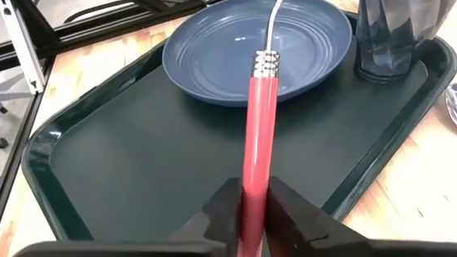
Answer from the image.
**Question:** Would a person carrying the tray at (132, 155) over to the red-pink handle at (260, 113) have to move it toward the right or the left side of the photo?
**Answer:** Right

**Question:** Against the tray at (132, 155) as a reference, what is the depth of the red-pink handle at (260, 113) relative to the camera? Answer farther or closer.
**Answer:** Closer

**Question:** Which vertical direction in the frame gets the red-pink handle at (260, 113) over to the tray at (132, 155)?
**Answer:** Down

